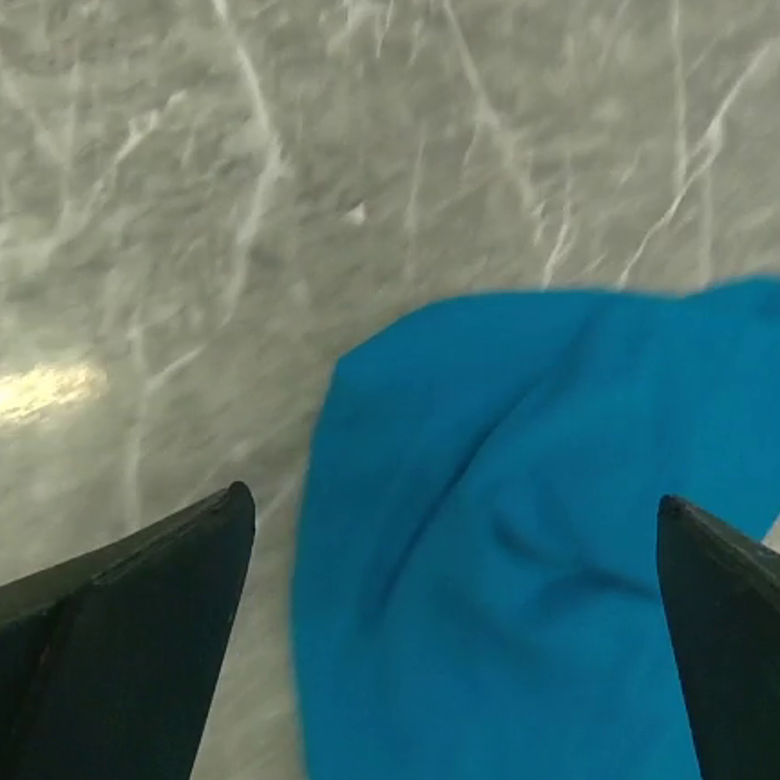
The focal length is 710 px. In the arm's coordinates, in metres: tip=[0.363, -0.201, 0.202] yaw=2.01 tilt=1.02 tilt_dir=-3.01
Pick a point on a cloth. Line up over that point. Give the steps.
Cloth: pixel (493, 704)
Going straight down, the gripper lands at: (287, 486)
Gap right in the image ≈ 0.101 m
Gap up in the image ≈ -0.106 m
Image right, in the arm's axes = (cos(yaw), sin(yaw)) = (cos(2.01), sin(2.01)) = (-0.425, 0.905)
Image up, in the arm's axes = (-sin(yaw), cos(yaw)) = (-0.905, -0.425)
Move = gap right × image right + gap up × image up = 0.101 × (-0.425, 0.905) + (-0.106) × (-0.905, -0.425) = (0.053, 0.136) m
Target = tip + move = (0.363, -0.201) + (0.053, 0.136) = (0.416, -0.065) m
Distance to move = √(0.053² + 0.136²) = 0.146 m
Lined up to begin with (within 0.02 m)? 0.146 ≥ 0.02, so no
